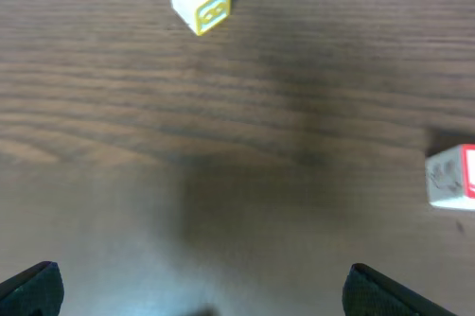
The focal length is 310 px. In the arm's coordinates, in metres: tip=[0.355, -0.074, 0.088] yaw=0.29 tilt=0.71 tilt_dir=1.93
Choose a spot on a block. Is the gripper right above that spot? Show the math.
Block: pixel (464, 173)
Where the gripper would land: (207, 265)
Offset right in the image ≈ 0.135 m
Offset up in the image ≈ 0.047 m
Image right, in the arm's axes = (cos(yaw), sin(yaw)) = (cos(0.29), sin(0.29)) = (0.958, 0.286)
Image up, in the arm's axes = (-sin(yaw), cos(yaw)) = (-0.286, 0.958)
Move = offset right · image right + offset up · image up = 0.135 · (0.958, 0.286) + 0.047 · (-0.286, 0.958) = (0.116, 0.084) m
Goal = tip + move = (0.355, -0.074) + (0.116, 0.084) = (0.471, 0.010) m
Length of the move = √(0.116² + 0.084²) = 0.143 m
Lined up (within 0.02 m)? 0.143 ≥ 0.02, so no
